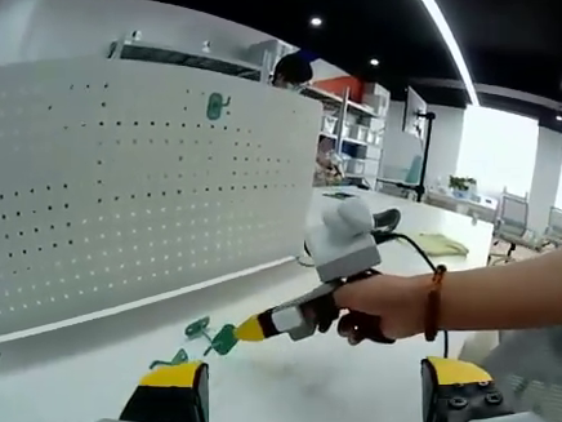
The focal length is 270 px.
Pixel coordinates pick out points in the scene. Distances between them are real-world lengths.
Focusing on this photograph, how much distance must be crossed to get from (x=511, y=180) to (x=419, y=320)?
573.4 centimetres

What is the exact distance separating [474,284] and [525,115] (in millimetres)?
6058

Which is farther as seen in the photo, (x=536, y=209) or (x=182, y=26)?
(x=536, y=209)

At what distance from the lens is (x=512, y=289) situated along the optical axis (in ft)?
0.557

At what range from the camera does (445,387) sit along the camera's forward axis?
6.6cm

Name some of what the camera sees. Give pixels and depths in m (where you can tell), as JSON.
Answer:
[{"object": "washed-out window", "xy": [498, 152]}, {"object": "pegboard", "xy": [124, 178], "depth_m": 0.340}]

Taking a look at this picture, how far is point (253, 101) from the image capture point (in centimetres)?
45.9

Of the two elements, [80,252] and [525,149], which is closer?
[80,252]

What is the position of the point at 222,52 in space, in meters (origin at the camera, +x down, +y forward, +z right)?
(-1.928, 2.864, -0.752)

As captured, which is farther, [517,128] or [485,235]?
[517,128]

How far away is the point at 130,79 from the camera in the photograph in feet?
1.000

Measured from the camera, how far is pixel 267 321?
26.5 centimetres

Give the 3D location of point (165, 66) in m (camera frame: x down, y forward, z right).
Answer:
(-0.212, 0.334, -0.172)

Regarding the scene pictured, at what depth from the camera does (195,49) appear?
2092 mm

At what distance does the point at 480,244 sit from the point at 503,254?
278.5 centimetres

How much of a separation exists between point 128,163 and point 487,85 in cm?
550.5

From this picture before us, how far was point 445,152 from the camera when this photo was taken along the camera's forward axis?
15.737 feet

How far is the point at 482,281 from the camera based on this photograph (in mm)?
190
